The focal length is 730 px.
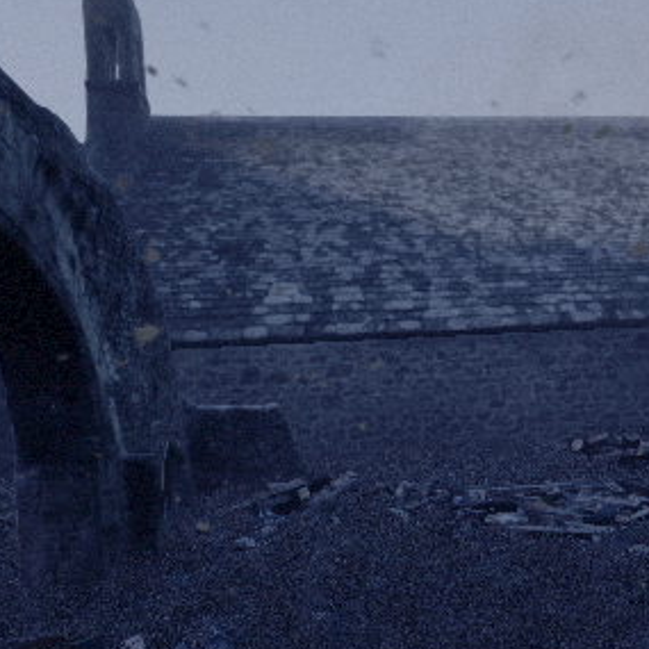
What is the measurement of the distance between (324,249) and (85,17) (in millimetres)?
9503

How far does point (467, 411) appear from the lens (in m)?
14.7

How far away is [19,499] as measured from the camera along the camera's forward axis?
720cm

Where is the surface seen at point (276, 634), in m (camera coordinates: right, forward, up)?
(-0.38, 5.75, -2.52)

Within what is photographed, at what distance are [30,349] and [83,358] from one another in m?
0.46

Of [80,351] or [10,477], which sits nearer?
[80,351]

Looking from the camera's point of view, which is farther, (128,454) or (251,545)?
(251,545)

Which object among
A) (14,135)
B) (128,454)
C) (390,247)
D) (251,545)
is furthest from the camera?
(390,247)

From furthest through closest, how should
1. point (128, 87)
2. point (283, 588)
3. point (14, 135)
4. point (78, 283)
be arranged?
point (128, 87) → point (78, 283) → point (283, 588) → point (14, 135)

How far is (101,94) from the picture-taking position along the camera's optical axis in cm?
2008

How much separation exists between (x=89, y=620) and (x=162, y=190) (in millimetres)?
13031

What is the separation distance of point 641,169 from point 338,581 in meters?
16.9

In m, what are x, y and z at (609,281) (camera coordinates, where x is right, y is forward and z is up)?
(6.32, 15.79, 0.92)

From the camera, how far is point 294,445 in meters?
12.0

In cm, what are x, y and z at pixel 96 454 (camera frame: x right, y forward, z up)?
(-222, 731, -131)

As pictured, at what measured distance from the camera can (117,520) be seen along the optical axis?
7700 millimetres

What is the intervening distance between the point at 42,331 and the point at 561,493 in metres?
7.70

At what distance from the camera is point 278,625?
19.8ft

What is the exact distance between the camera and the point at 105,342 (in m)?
7.80

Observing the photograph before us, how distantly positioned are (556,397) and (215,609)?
10.4m

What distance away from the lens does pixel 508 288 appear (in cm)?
1557

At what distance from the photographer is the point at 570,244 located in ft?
55.1

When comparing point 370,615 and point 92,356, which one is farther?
point 92,356
